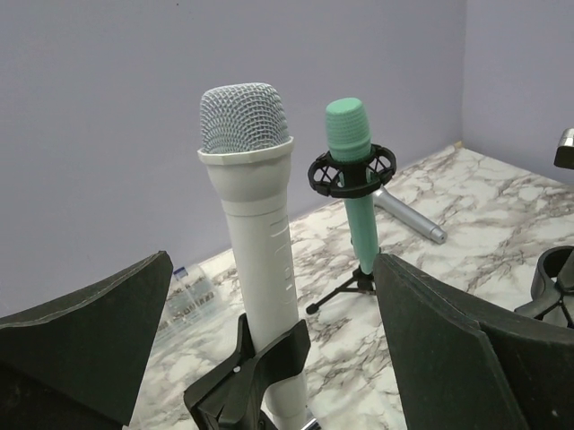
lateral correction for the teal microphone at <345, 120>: right
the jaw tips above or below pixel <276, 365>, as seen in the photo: above
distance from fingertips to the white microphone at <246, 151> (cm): 5
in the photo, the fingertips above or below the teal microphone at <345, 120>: below
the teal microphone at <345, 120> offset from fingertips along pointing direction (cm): 21
